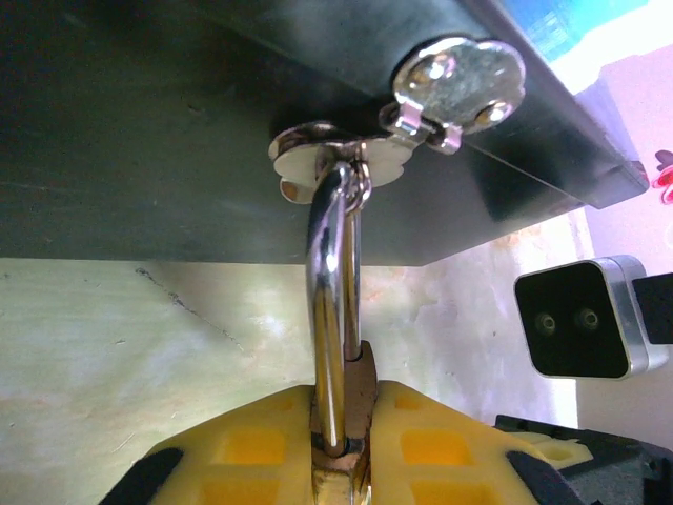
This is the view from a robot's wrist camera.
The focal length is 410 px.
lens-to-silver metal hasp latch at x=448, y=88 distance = 52 mm
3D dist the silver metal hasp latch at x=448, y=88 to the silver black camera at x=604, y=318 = 127 mm
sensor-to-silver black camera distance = 141 mm
